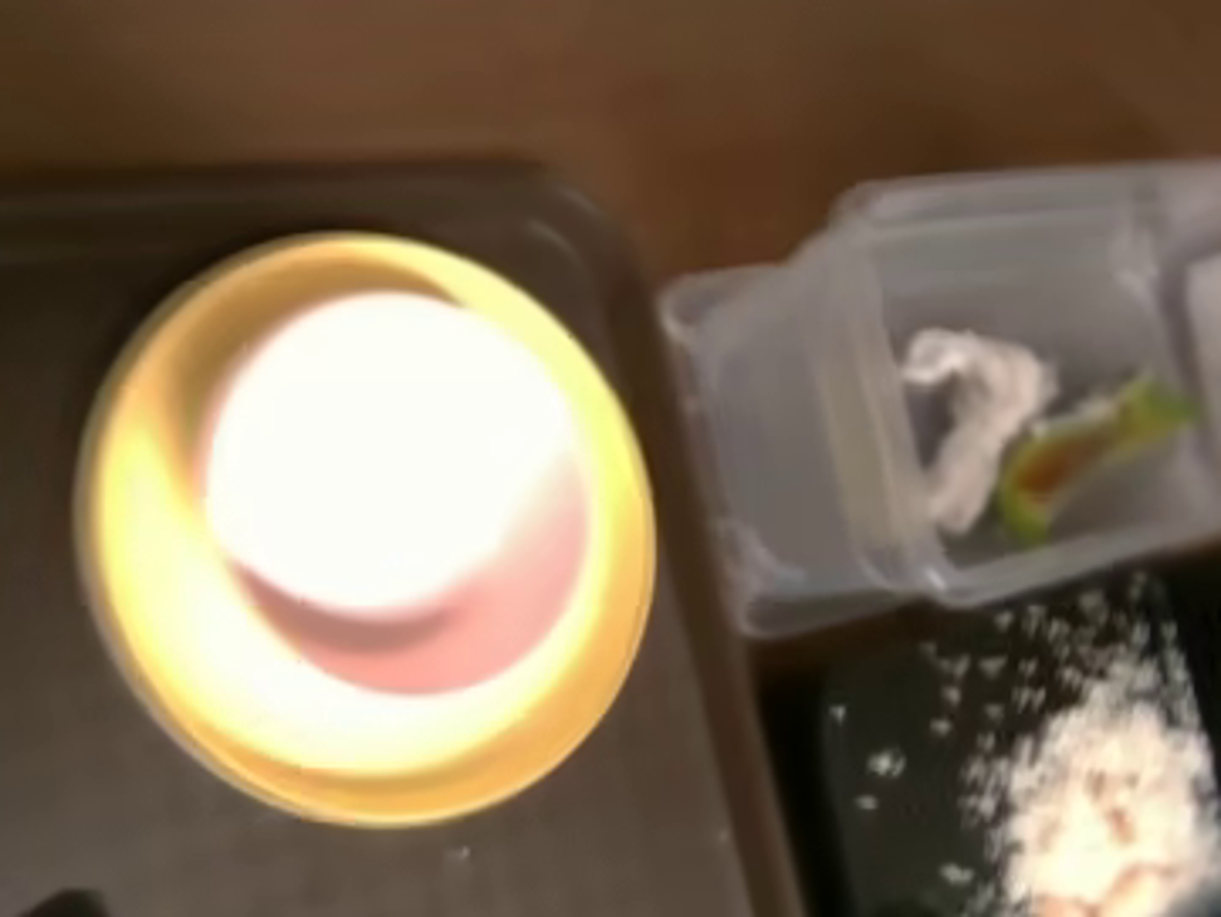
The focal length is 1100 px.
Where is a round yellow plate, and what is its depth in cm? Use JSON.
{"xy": [363, 756], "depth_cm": 34.7}
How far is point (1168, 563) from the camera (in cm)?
51.8
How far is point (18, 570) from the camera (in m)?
0.318
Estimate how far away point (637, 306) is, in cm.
41.3
